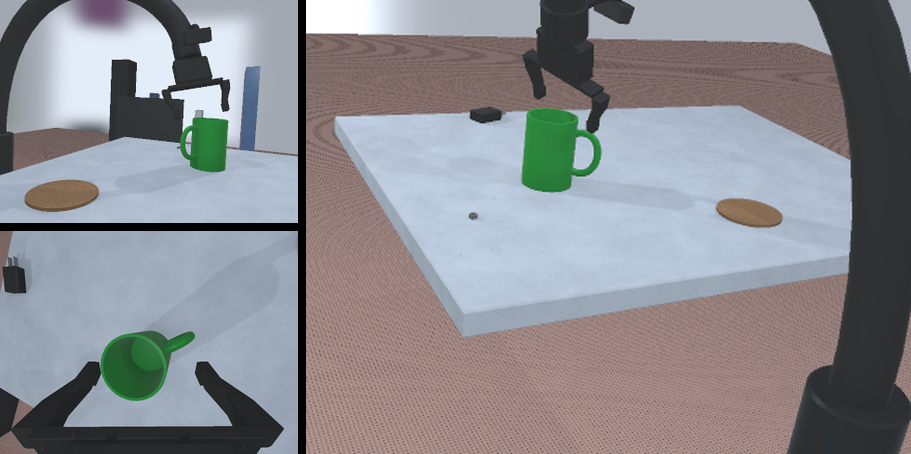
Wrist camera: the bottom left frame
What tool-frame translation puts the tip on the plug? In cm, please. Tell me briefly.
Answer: Travel 23.6 cm to the left, 6.4 cm up and 17.4 cm forward.
